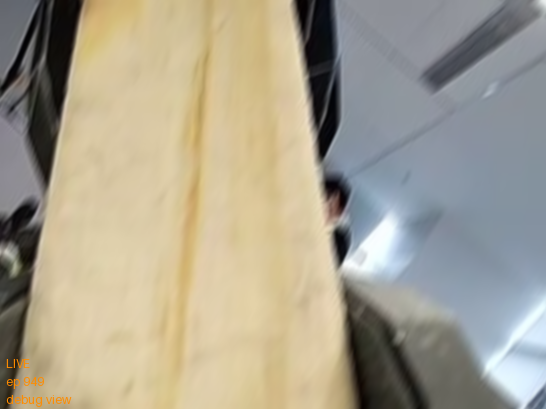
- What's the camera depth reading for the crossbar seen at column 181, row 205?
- 8.4 centimetres
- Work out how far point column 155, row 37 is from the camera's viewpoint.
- 10.3 centimetres
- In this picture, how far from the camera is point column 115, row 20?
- 10.5 centimetres
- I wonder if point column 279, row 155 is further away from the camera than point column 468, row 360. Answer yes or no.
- Yes
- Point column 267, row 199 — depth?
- 8.5 centimetres
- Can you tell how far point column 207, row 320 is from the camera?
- 7.4 centimetres
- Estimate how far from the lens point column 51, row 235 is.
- 8.0 centimetres
